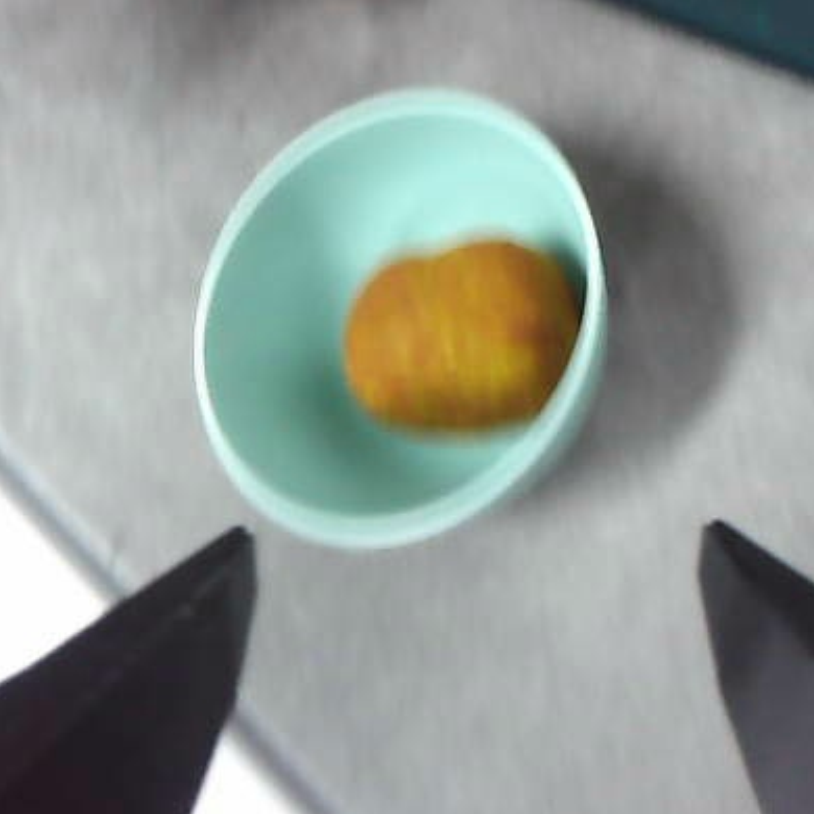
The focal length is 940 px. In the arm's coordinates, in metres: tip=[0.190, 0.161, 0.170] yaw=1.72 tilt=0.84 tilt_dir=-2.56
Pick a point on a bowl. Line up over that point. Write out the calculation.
Bowl: pixel (259, 374)
Going straight down, the gripper lands at: (708, 626)
Gap right in the picture ≈ -0.119 m
Gap up in the picture ≈ 0.071 m
Picture right, in the arm's axes = (cos(yaw), sin(yaw)) = (cos(1.72), sin(1.72)) = (-0.149, 0.989)
Picture up, in the arm's axes = (-sin(yaw), cos(yaw)) = (-0.989, -0.149)
Move = gap right × picture right + gap up × picture up = -0.119 × (-0.149, 0.989) + 0.071 × (-0.989, -0.149) = (-0.052, -0.128) m
Target = tip + move = (0.190, 0.161) + (-0.052, -0.128) = (0.138, 0.033) m
Length of the move = √((-0.052)² + (-0.128)²) = 0.138 m
Already lined up (within 0.02 m)? 0.138 ≥ 0.02, so no
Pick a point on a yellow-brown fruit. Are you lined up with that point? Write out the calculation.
Yellow-brown fruit: pixel (462, 334)
Going straight down, the gripper lands at: (708, 626)
Gap right in the picture ≈ -0.047 m
Gap up in the picture ≈ 0.070 m
Picture right, in the arm's axes = (cos(yaw), sin(yaw)) = (cos(1.72), sin(1.72)) = (-0.149, 0.989)
Picture up, in the arm's axes = (-sin(yaw), cos(yaw)) = (-0.989, -0.149)
Move = gap right × picture right + gap up × picture up = -0.047 × (-0.149, 0.989) + 0.070 × (-0.989, -0.149) = (-0.062, -0.057) m
Target = tip + move = (0.190, 0.161) + (-0.062, -0.057) = (0.128, 0.104) m
Length of the move = √((-0.062)² + (-0.057)²) = 0.084 m
Lined up (within 0.02 m)? 0.084 ≥ 0.02, so no
